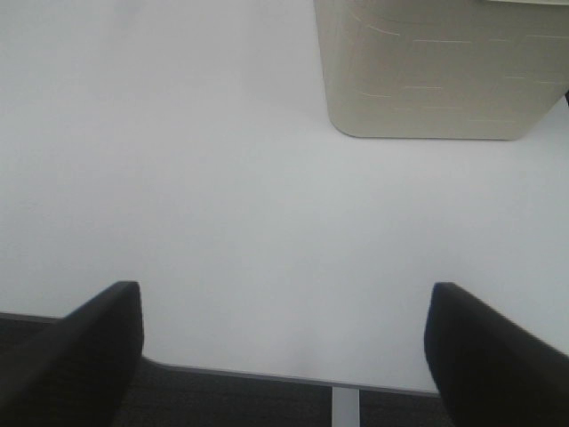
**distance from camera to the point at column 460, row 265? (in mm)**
388 millimeters

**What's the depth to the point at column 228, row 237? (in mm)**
390 millimeters

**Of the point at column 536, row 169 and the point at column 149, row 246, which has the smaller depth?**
the point at column 149, row 246

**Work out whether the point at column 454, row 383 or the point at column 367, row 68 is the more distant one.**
the point at column 367, row 68

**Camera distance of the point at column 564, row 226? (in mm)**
415 millimeters

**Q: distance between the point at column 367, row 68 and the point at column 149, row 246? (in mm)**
237 millimeters

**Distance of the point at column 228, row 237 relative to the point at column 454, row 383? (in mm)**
298 millimeters

